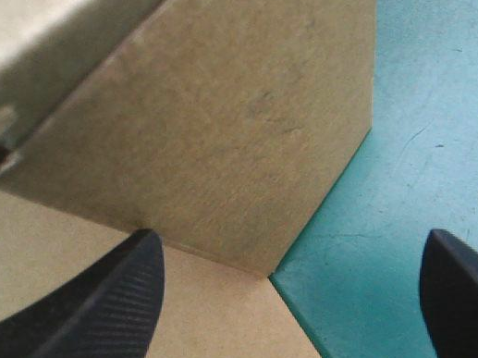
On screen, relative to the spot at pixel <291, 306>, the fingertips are higher.
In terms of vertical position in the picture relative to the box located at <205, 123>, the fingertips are further down.
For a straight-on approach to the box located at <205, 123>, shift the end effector 0.021 metres left and 0.038 metres up.
